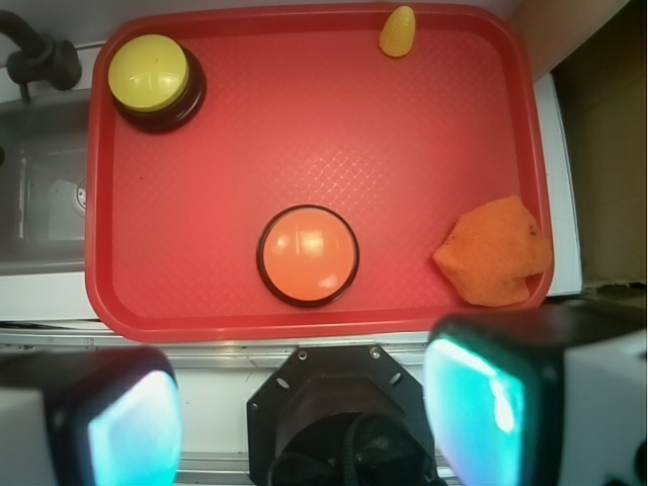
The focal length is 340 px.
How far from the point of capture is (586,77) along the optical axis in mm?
288

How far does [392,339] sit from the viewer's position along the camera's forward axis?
0.924 feet

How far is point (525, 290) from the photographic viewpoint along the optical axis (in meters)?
0.277

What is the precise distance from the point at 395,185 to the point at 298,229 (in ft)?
0.344

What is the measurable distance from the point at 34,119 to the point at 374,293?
0.376 metres

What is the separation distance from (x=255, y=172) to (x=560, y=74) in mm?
325

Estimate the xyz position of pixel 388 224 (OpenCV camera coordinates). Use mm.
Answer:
(72, -21, 299)

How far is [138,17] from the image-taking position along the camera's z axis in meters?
0.304

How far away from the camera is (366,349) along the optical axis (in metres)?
0.273

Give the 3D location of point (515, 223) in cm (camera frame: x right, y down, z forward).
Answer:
(16.8, -2.0, 26.2)

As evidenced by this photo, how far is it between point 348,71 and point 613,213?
0.276 m

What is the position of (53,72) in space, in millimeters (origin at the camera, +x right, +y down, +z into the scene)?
(-240, -166, 289)

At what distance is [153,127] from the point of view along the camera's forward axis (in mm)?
302

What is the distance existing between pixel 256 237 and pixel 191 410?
16.3 centimetres

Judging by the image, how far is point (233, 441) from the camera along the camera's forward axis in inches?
11.24

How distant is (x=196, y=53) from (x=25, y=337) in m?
0.320

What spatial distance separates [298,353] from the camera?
10.71 inches

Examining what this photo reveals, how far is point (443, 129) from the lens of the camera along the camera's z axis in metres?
0.309
